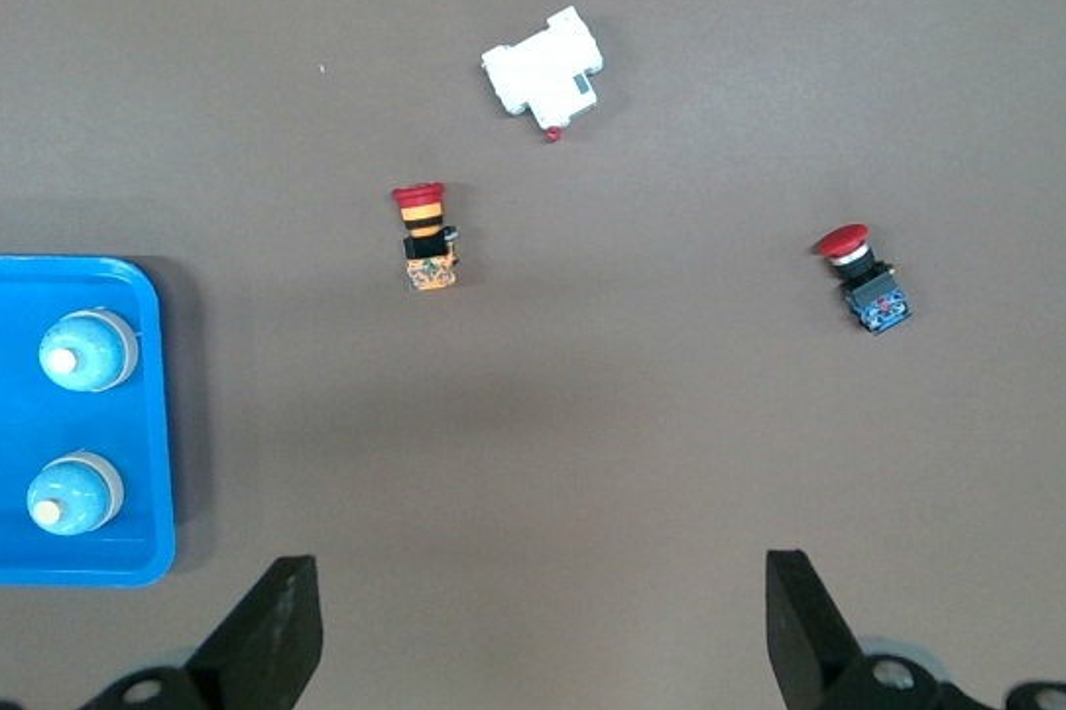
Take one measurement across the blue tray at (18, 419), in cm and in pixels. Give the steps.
Real span ≈ 26.1 cm
Edge pixels: (66, 258), (66, 583)
Apparent span = 583 − 258 = 325 px
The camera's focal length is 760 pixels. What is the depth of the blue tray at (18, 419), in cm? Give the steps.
Distance from the camera = focal length × real span / apparent span = 760 × 26.1 / 325 = 61.0 cm
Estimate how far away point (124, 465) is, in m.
0.615
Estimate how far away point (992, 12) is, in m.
0.551
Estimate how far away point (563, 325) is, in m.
0.592
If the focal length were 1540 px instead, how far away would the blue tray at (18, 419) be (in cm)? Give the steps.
Distance from the camera = focal length × real span / apparent span = 1540 × 26.1 / 325 = 123.7 cm
